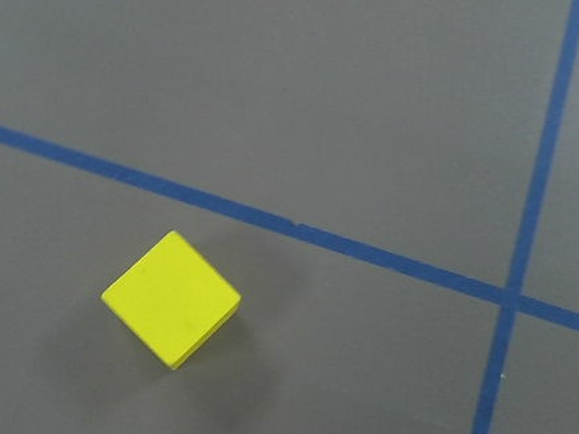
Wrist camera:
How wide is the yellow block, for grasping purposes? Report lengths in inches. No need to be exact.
About 2 inches
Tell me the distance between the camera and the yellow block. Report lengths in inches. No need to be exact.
About 12 inches
